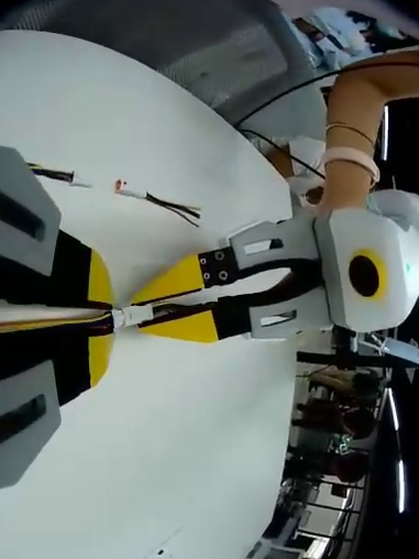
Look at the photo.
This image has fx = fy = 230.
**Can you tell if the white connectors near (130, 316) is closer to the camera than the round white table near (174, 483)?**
Yep

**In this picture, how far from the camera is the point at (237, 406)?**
Around 29.3 centimeters

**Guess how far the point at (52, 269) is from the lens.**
Around 6.1 centimeters

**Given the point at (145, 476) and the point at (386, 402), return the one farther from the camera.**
The point at (386, 402)

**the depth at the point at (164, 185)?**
Around 20.1 centimeters

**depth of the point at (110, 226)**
Around 15.5 centimeters

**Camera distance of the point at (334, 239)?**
Around 12.2 centimeters

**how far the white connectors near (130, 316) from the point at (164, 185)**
Around 12.8 centimeters

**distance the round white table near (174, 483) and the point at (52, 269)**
Around 25.2 centimeters

